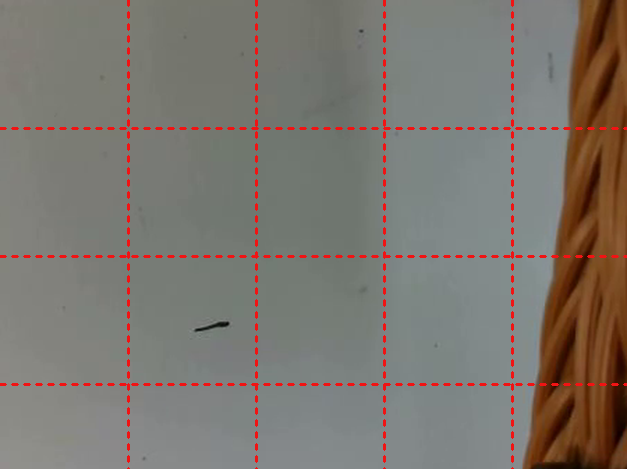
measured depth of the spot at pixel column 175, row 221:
12.3 in
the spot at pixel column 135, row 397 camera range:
12.5 in
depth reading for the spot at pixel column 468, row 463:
15.5 in
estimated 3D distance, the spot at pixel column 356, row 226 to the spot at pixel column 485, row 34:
3.8 in
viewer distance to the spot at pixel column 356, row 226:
13.8 in
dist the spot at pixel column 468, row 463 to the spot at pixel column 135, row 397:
6.5 in
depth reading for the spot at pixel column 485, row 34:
14.3 in
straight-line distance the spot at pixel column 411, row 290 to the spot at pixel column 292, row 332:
2.3 in
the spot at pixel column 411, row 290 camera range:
14.4 in
